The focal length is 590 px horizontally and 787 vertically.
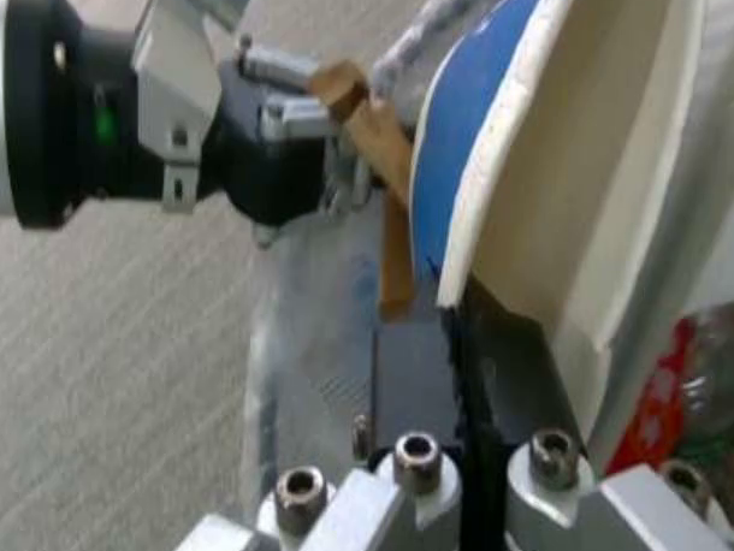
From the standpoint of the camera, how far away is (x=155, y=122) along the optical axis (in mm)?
191

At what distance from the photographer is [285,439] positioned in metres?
0.209

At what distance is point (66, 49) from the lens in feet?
0.627

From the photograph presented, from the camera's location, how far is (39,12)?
187mm

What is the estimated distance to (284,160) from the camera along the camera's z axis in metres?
0.197

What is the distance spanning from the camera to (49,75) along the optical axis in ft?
0.613

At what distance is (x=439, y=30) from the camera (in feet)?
0.706

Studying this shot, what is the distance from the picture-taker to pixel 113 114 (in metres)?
0.195
